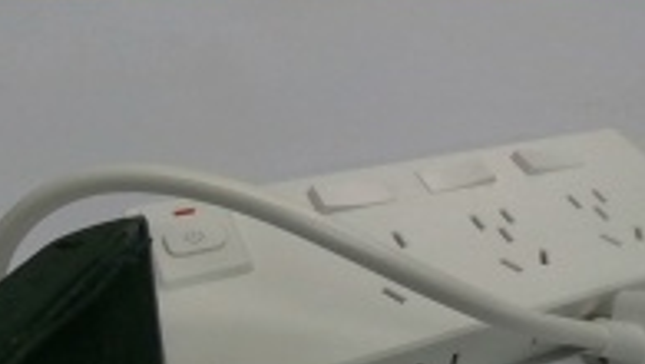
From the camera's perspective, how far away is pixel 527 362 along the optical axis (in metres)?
0.235

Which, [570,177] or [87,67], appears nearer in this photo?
[570,177]

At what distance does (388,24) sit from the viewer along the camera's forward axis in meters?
0.442

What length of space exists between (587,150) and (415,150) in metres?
0.078

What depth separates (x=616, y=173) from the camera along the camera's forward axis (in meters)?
0.285

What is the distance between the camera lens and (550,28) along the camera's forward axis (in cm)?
46.1

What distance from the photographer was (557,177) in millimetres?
280

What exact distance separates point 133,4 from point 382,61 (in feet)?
0.486

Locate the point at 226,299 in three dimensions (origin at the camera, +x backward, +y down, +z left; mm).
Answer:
(-219, 35, 28)

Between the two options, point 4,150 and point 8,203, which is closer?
point 8,203

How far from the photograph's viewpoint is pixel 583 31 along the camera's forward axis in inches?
18.20

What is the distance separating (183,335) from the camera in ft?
0.681

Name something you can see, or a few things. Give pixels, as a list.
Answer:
- strip (444,256)

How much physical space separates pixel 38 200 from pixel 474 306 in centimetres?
10.9

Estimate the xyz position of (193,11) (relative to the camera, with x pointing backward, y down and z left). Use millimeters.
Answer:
(-433, -99, 74)

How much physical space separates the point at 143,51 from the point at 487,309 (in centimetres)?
27.3

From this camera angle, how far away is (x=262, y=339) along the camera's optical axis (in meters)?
0.208

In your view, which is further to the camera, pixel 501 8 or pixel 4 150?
pixel 501 8
